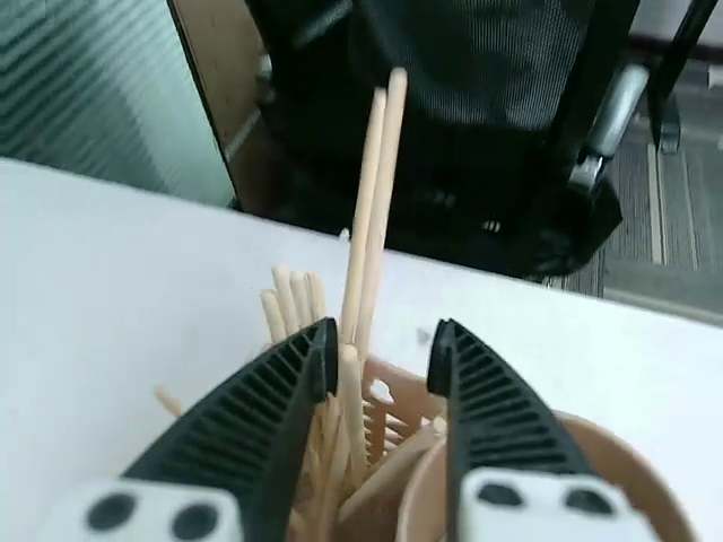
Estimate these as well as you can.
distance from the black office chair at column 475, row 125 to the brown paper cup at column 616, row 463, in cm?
54.8 centimetres
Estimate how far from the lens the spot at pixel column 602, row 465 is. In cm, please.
15.4 centimetres
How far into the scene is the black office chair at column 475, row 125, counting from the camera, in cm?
64.1 centimetres
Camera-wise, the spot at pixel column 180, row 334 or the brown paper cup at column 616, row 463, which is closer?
the brown paper cup at column 616, row 463
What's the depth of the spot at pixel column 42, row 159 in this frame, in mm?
777 millimetres
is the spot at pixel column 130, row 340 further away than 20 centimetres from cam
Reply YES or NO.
YES
